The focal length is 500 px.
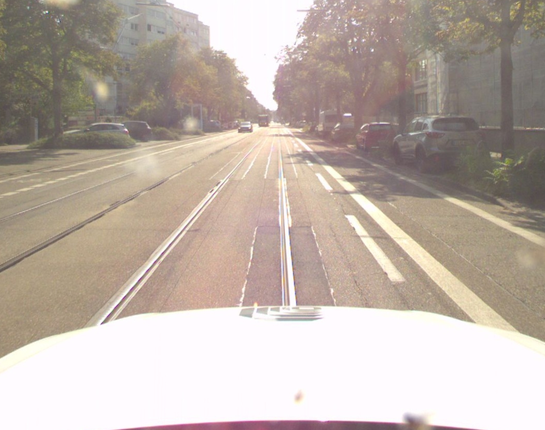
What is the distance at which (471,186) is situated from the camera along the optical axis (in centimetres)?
1082

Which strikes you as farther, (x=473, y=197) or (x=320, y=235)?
(x=473, y=197)

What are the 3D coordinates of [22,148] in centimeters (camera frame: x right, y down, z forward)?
(-1327, -352, 2650)

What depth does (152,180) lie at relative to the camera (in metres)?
13.1

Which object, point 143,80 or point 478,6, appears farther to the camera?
point 143,80

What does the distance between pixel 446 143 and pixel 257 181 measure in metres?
5.50

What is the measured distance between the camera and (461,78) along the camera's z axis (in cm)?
4322

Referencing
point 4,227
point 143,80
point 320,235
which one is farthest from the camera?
point 143,80

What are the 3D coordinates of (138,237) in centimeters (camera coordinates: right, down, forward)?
(-171, 25, 658)

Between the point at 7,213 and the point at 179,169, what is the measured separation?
292 inches

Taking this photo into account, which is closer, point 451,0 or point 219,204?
point 219,204

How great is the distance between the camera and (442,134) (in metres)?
13.6

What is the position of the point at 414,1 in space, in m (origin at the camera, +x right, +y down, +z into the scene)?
(5.13, -7.58, 17.08)

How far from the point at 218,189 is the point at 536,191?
6.40 metres

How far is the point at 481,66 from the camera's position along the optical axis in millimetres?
38796

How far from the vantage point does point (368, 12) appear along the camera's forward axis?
72.7ft

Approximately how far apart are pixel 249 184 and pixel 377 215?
445cm

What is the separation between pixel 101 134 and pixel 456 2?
21.8 m

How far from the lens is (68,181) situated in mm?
13117

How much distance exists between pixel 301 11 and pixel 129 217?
20.4m

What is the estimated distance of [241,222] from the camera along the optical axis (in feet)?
24.9

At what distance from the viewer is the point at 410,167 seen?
1613 cm

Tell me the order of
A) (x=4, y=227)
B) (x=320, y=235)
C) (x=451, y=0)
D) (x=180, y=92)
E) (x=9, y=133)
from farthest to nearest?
(x=180, y=92) → (x=9, y=133) → (x=451, y=0) → (x=4, y=227) → (x=320, y=235)
